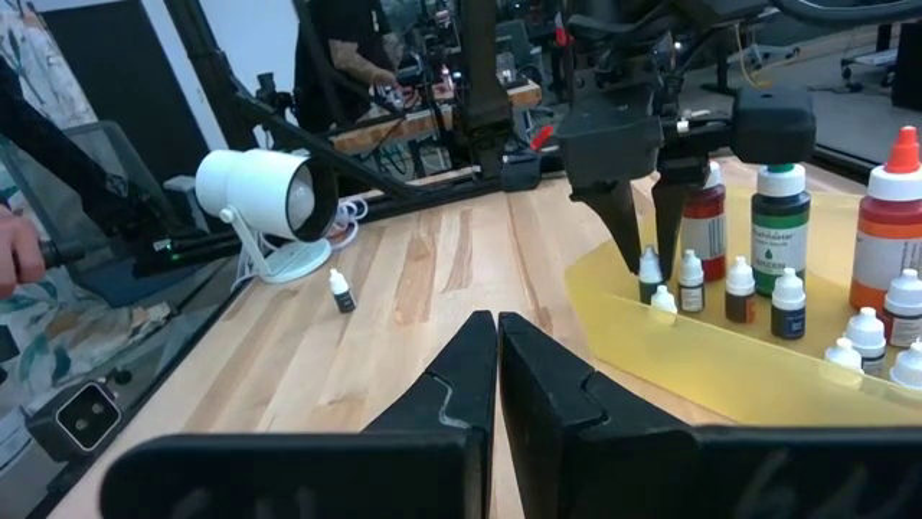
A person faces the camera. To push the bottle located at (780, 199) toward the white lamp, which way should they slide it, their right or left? Right
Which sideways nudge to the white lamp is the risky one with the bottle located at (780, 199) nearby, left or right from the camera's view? Right
